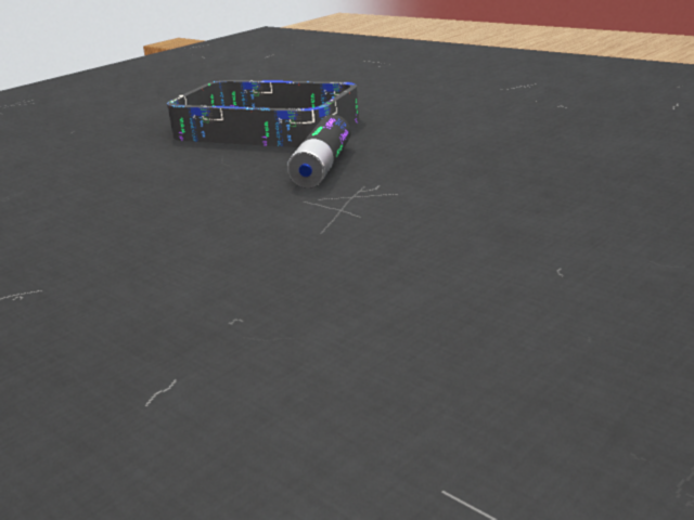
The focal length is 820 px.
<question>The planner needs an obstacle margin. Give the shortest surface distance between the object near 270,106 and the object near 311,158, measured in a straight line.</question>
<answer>0.4 cm</answer>
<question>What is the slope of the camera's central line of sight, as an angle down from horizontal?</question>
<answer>25°</answer>
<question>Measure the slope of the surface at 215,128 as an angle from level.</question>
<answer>90°</answer>
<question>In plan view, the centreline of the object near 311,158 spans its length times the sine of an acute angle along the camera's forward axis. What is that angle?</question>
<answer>78°</answer>
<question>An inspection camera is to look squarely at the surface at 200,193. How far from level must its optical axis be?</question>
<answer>90°</answer>
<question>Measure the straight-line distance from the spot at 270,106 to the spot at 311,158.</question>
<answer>16.4 cm</answer>
